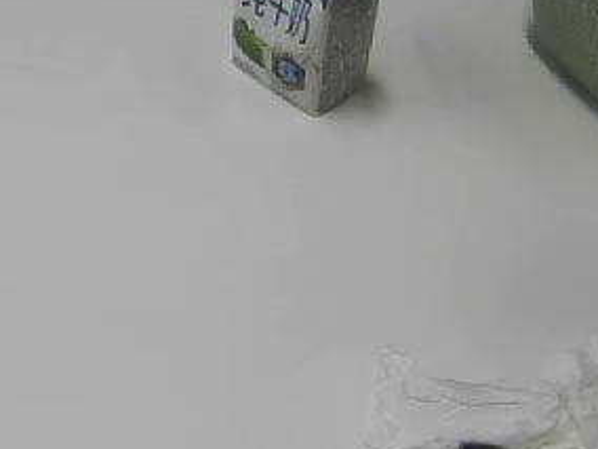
(1) depth of the point at [78, 47]
Give it in inches. Number only.
Solution: 22.1
(2) Quick one: depth of the bench near [7, 192]? Give it in inches. Number only.
Solution: 19.0
(3) how far between the bench near [7, 192] and the point at [78, 47]
Give it in inches. Number only.
Solution: 4.6
(4) Estimate how far the point at [146, 51] lies from the point at [451, 213] in the physical scene. Give it in inches. Number only.
Solution: 7.5
